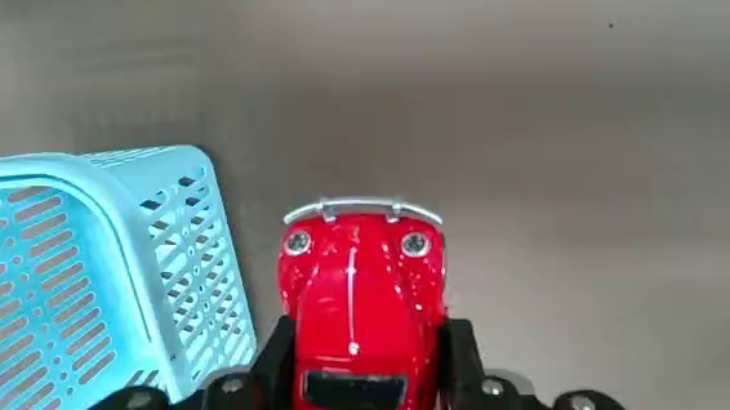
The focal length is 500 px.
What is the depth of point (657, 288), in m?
0.484
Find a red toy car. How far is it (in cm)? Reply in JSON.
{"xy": [360, 270], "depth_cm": 13.0}
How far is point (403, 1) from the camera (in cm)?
43.3
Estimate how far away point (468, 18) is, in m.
0.430
